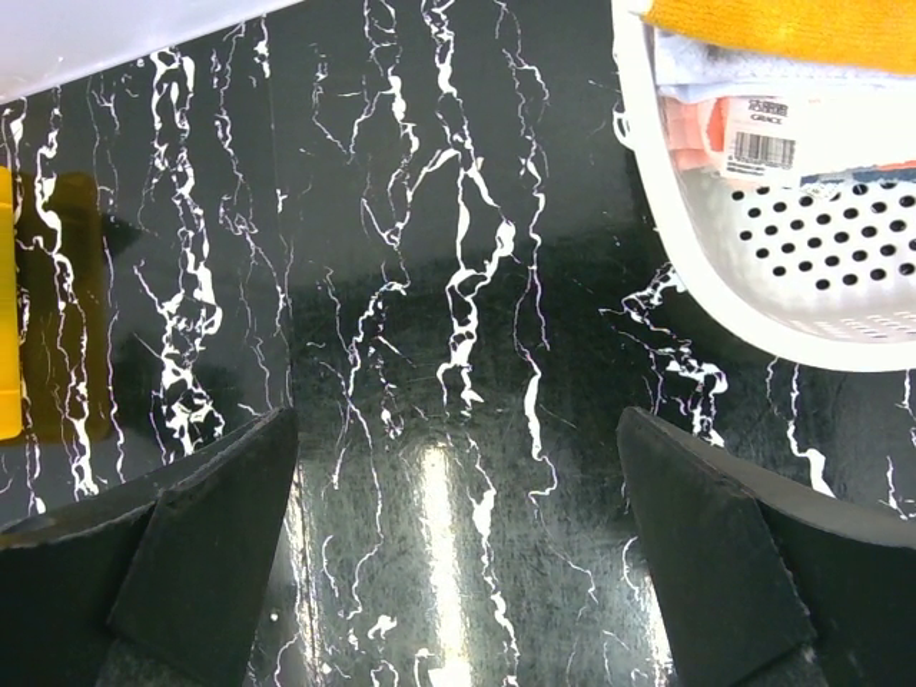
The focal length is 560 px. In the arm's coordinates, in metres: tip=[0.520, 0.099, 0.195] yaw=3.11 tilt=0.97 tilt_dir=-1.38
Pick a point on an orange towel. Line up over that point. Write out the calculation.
Orange towel: at (845, 32)
Spot straight below the gripper: (560, 403)
Offset right in the picture: about 0.114 m
Offset up in the picture: about 0.125 m
Picture right, in the arm's axes = (cos(yaw), sin(yaw)) = (cos(3.11), sin(3.11)) = (-1.000, 0.032)
Picture up, in the arm's axes = (-sin(yaw), cos(yaw)) = (-0.032, -1.000)
Move = offset right * picture right + offset up * picture up = 0.114 * (-1.000, 0.032) + 0.125 * (-0.032, -1.000) = (-0.118, -0.121) m
Target = tip + move = (0.520, 0.099) + (-0.118, -0.121) = (0.402, -0.022) m
Length of the move = sqrt((-0.118)^2 + (-0.121)^2) = 0.169 m
Already lined up (within 0.02 m)? 0.169 >= 0.02, so no
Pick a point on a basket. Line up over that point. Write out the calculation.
Basket: at (809, 278)
Spot straight below the gripper: (560, 403)
Offset right in the picture: about 0.127 m
Offset up in the picture: about 0.062 m
Picture right, in the arm's axes = (cos(yaw), sin(yaw)) = (cos(3.11), sin(3.11)) = (-1.000, 0.032)
Picture up, in the arm's axes = (-sin(yaw), cos(yaw)) = (-0.032, -1.000)
Move = offset right * picture right + offset up * picture up = 0.127 * (-1.000, 0.032) + 0.062 * (-0.032, -1.000) = (-0.129, -0.058) m
Target = tip + move = (0.520, 0.099) + (-0.129, -0.058) = (0.391, 0.041) m
Length of the move = sqrt((-0.129)^2 + (-0.058)^2) = 0.141 m
Already lined up (within 0.02 m)? 0.141 >= 0.02, so no
